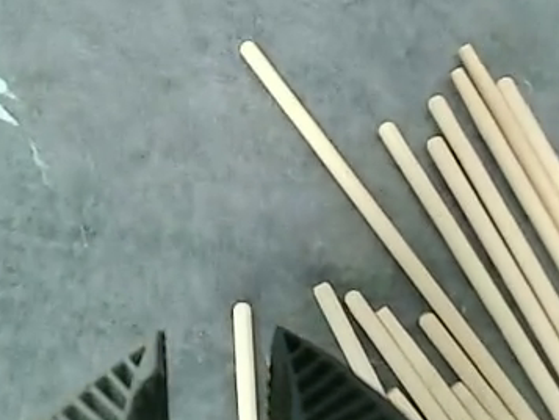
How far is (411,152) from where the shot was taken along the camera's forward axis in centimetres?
23.4

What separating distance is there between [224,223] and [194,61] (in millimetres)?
55

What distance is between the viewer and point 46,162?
220mm

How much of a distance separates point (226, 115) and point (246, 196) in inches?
1.10

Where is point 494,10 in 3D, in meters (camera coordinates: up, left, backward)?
(0.068, -0.073, -0.252)

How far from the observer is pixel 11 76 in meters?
0.23

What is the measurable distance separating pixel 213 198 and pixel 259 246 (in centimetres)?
2.1

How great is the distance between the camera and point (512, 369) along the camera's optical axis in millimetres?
224

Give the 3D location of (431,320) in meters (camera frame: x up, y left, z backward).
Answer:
(-0.034, -0.047, -0.221)

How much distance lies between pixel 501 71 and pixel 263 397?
13.4 cm

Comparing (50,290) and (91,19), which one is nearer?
(50,290)

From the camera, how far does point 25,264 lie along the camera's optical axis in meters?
0.21

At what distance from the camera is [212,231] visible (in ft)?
0.73

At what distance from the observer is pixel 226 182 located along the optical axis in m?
0.23

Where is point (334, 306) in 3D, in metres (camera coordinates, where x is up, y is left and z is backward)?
(-0.030, -0.017, -0.219)

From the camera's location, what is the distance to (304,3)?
24.3cm

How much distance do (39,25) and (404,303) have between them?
0.15m

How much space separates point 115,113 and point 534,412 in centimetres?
16.1

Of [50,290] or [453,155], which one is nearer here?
[50,290]

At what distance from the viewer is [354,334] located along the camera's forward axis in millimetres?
218
